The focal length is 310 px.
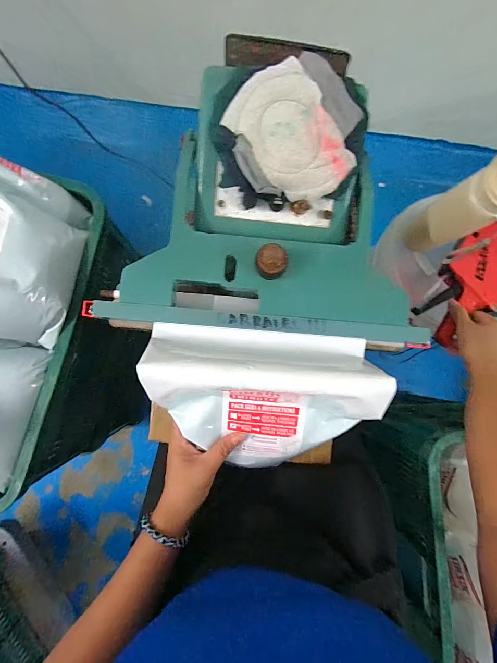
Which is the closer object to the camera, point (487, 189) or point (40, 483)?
point (487, 189)

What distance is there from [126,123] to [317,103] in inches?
38.98

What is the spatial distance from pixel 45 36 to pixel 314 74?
954 millimetres

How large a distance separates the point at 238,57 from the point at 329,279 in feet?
0.834

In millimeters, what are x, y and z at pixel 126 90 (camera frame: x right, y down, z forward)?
(-409, -807, 1036)

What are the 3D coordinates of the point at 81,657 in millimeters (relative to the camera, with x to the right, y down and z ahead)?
(-151, 293, 279)

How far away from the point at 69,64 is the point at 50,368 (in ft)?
3.162

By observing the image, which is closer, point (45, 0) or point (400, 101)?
point (45, 0)

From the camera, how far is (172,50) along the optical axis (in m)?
1.016

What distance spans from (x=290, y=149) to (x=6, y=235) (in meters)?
0.391

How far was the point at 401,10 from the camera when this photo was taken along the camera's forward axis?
106.9cm

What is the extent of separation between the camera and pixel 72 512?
959 mm

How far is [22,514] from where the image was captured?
0.937m

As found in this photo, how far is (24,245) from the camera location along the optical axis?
0.422 meters

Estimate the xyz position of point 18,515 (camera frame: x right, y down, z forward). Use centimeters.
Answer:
(-69.2, 55.3, 93.1)

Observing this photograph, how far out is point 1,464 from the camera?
441 millimetres

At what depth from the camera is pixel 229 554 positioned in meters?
0.390

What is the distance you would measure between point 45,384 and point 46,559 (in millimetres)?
792

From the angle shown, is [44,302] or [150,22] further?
[150,22]

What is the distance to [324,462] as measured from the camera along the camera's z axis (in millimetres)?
477

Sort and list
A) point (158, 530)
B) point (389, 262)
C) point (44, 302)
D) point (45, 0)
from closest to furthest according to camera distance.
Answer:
point (158, 530), point (44, 302), point (389, 262), point (45, 0)

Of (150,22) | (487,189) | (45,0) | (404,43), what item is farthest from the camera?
(404,43)

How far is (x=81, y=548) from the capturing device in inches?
37.54
